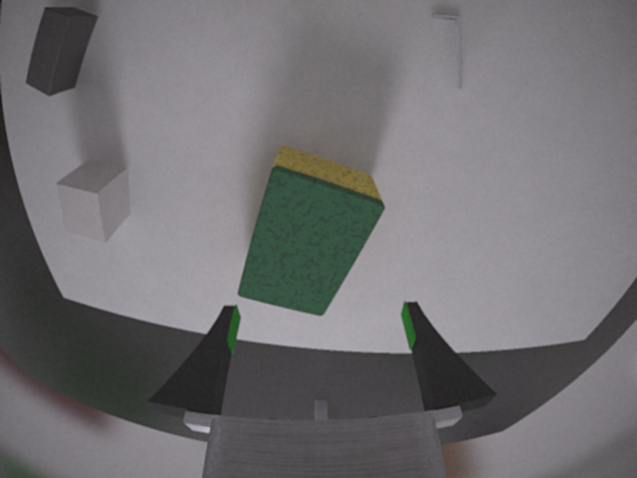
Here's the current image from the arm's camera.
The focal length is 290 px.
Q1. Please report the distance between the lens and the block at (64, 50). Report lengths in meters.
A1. About 0.095 m

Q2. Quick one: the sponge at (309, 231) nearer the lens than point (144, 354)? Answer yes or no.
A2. Yes

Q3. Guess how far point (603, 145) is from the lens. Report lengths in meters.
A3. About 0.152 m

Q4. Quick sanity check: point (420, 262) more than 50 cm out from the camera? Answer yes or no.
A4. No

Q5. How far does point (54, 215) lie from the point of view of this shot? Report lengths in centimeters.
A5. About 18.6 cm

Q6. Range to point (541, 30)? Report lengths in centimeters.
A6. About 11.1 cm

